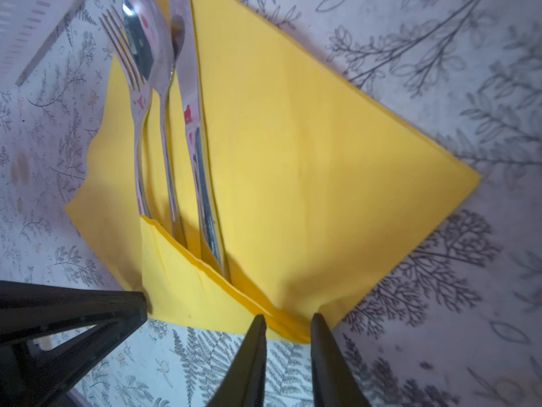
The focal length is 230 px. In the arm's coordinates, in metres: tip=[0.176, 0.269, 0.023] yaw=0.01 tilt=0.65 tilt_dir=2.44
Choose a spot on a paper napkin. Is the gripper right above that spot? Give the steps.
Paper napkin: pixel (301, 158)
Spot straight below the gripper: (295, 319)
Gap right in the image ≈ 0.004 m
Gap up in the image ≈ 0.066 m
Image right, in the arm's axes = (cos(yaw), sin(yaw)) = (cos(0.01), sin(0.01)) = (1.000, 0.010)
Image up, in the arm's axes = (-sin(yaw), cos(yaw)) = (-0.010, 1.000)
Move = gap right · image right + gap up · image up = 0.004 · (1.000, 0.010) + 0.066 · (-0.010, 1.000) = (0.003, 0.066) m
New position = tip + move = (0.176, 0.269) + (0.003, 0.066) = (0.179, 0.335) m
Distance to move = √(0.003² + 0.066²) = 0.066 m
Lined up (within 0.02 m)? 0.066 ≥ 0.02, so no
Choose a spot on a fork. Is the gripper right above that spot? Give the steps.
Fork: pixel (139, 141)
Spot straight below the gripper: (295, 319)
Gap right in the image ≈ -0.106 m
Gap up in the image ≈ 0.081 m
Image right, in the arm's axes = (cos(yaw), sin(yaw)) = (cos(0.01), sin(0.01)) = (1.000, 0.010)
Image up, in the arm's axes = (-sin(yaw), cos(yaw)) = (-0.010, 1.000)
Move = gap right · image right + gap up · image up = -0.106 · (1.000, 0.010) + 0.081 · (-0.010, 1.000) = (-0.107, 0.080) m
New position = tip + move = (0.176, 0.269) + (-0.107, 0.080) = (0.069, 0.349) m
Distance to move = √((-0.107)² + 0.080²) = 0.134 m
Lined up (within 0.02 m)? 0.134 ≥ 0.02, so no
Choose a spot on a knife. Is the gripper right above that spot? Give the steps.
Knife: pixel (196, 141)
Spot straight below the gripper: (295, 319)
Gap right in the image ≈ -0.057 m
Gap up in the image ≈ 0.078 m
Image right, in the arm's axes = (cos(yaw), sin(yaw)) = (cos(0.01), sin(0.01)) = (1.000, 0.010)
Image up, in the arm's axes = (-sin(yaw), cos(yaw)) = (-0.010, 1.000)
Move = gap right · image right + gap up · image up = -0.057 · (1.000, 0.010) + 0.078 · (-0.010, 1.000) = (-0.058, 0.077) m
New position = tip + move = (0.176, 0.269) + (-0.058, 0.077) = (0.118, 0.346) m
Distance to move = √((-0.058)² + 0.077²) = 0.096 m
Lined up (within 0.02 m)? 0.096 ≥ 0.02, so no
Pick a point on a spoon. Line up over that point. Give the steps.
Spoon: pixel (165, 141)
Spot straight below the gripper: (295, 319)
Gap right in the image ≈ -0.082 m
Gap up in the image ≈ 0.080 m
Image right, in the arm's axes = (cos(yaw), sin(yaw)) = (cos(0.01), sin(0.01)) = (1.000, 0.010)
Image up, in the arm's axes = (-sin(yaw), cos(yaw)) = (-0.010, 1.000)
Move = gap right · image right + gap up · image up = -0.082 · (1.000, 0.010) + 0.080 · (-0.010, 1.000) = (-0.083, 0.079) m
New position = tip + move = (0.176, 0.269) + (-0.083, 0.079) = (0.093, 0.348) m
Distance to move = √((-0.083)² + 0.079²) = 0.115 m
Lined up before the move (within 0.02 m)? 0.115 ≥ 0.02, so no
